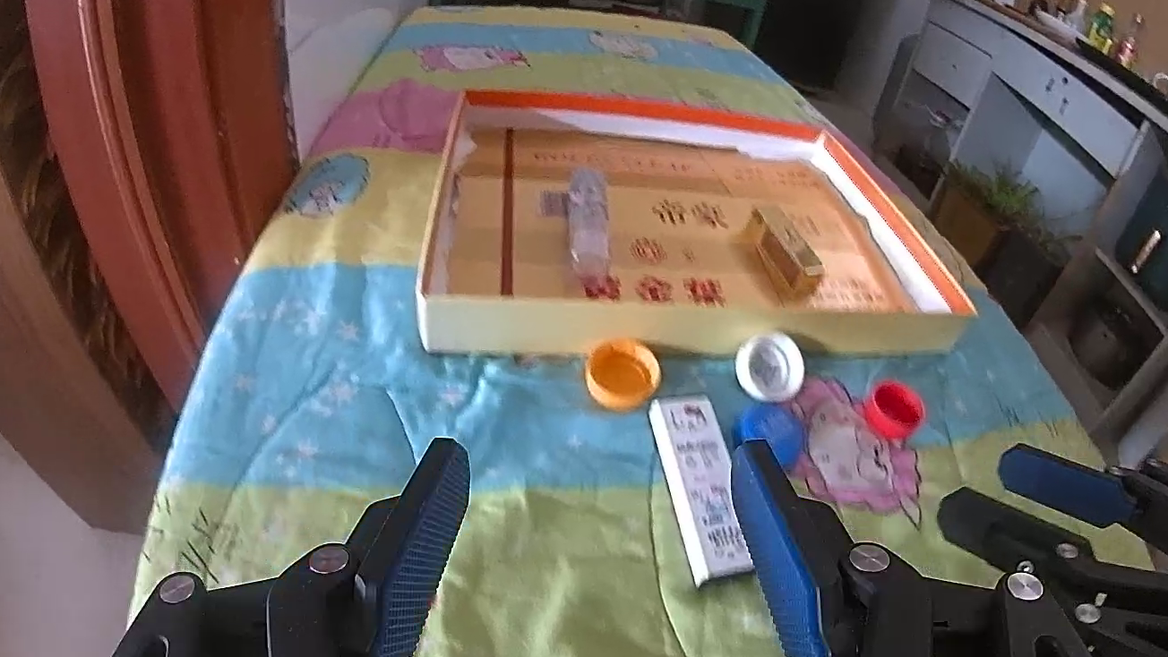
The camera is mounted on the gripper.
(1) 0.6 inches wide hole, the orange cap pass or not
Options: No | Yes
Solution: No
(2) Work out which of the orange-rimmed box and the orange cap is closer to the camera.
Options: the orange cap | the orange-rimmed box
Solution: the orange cap
